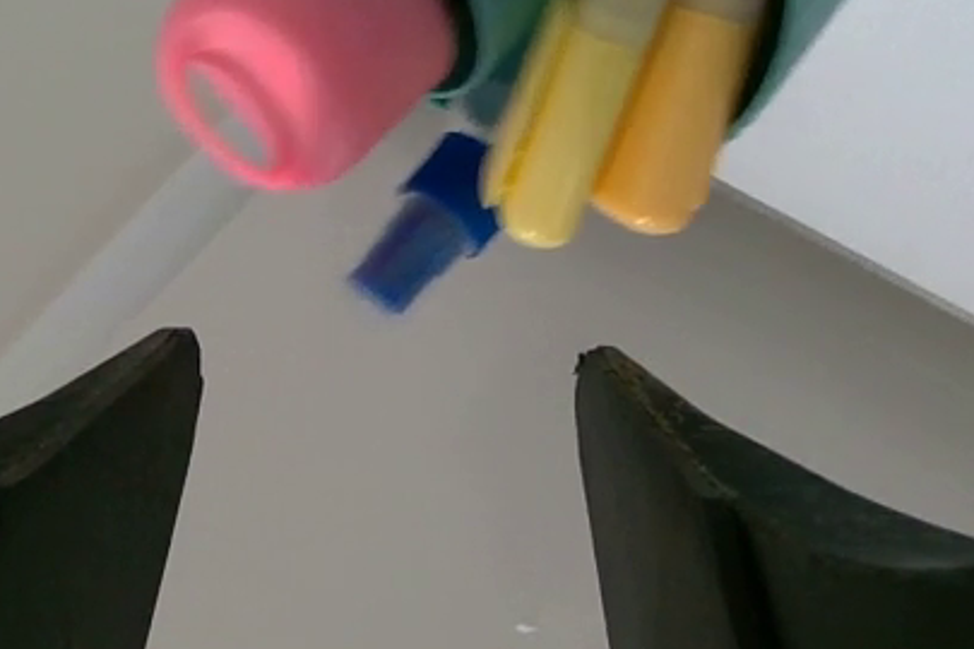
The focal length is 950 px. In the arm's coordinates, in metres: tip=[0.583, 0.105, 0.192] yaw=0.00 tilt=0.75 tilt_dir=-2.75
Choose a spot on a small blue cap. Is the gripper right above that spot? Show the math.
Small blue cap: at (438, 224)
Spot straight below the gripper: (582, 140)
Offset right in the image ≈ -0.017 m
Offset up in the image ≈ -0.028 m
Image right, in the arm's axes = (cos(yaw), sin(yaw)) = (cos(0.00), sin(0.00)) = (1.000, 0.000)
Image up, in the arm's axes = (-sin(yaw), cos(yaw)) = (0.000, 1.000)
Move = offset right · image right + offset up · image up = -0.017 · (1.000, 0.000) + (-0.028) · (0.000, 1.000) = (-0.017, -0.028) m
Goal = tip + move = (0.583, 0.105) + (-0.017, -0.028) = (0.566, 0.077) m
Distance to move = √((-0.017)² + (-0.028)²) = 0.033 m
Lined up (within 0.02 m)? 0.033 ≥ 0.02, so no
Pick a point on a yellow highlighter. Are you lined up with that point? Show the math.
Yellow highlighter: at (595, 32)
Spot straight below the gripper: (582, 140)
Offset right in the image ≈ -0.009 m
Offset up in the image ≈ 0.010 m
Image right, in the arm's axes = (cos(yaw), sin(yaw)) = (cos(0.00), sin(0.00)) = (1.000, 0.000)
Image up, in the arm's axes = (-sin(yaw), cos(yaw)) = (0.000, 1.000)
Move = offset right · image right + offset up · image up = -0.009 · (1.000, 0.000) + 0.010 · (0.000, 1.000) = (-0.009, 0.010) m
Goal = tip + move = (0.583, 0.105) + (-0.009, 0.010) = (0.574, 0.115) m
Distance to move = √((-0.009)² + 0.010²) = 0.013 m
Lined up (within 0.02 m)? 0.013 < 0.02, so yes
